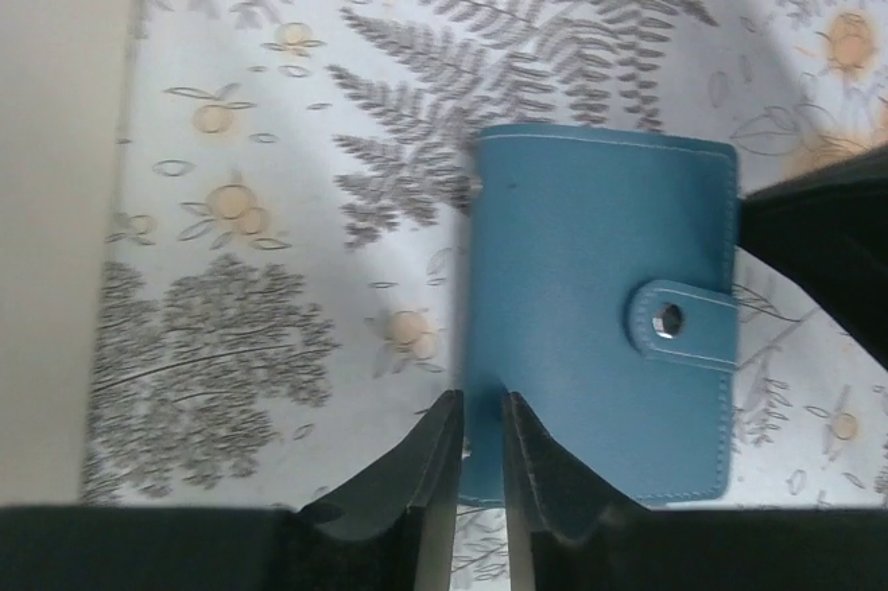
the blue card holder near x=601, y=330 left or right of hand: right
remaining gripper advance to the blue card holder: 0.02 m
